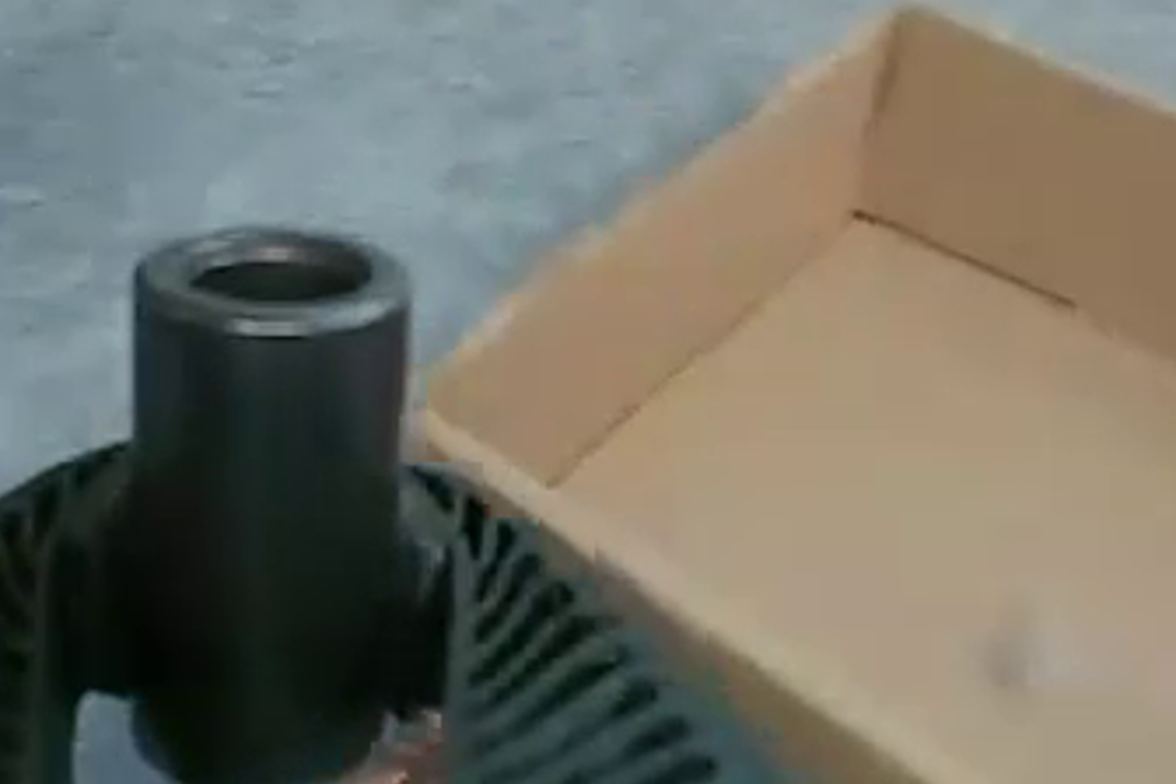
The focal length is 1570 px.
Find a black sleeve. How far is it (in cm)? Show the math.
Position in the image: (267, 446)
Opposite edges: (120, 512), (400, 512)
Size in pixels = 400 - 120 = 280 px
Actual size ≈ 2.1 cm
Depth = focal length · actual size / size in pixels = 1570 · 2.1 / 280 = 11.8 cm
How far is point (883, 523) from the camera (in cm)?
27.2
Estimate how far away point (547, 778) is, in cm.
9.0
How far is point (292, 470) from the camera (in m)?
0.110
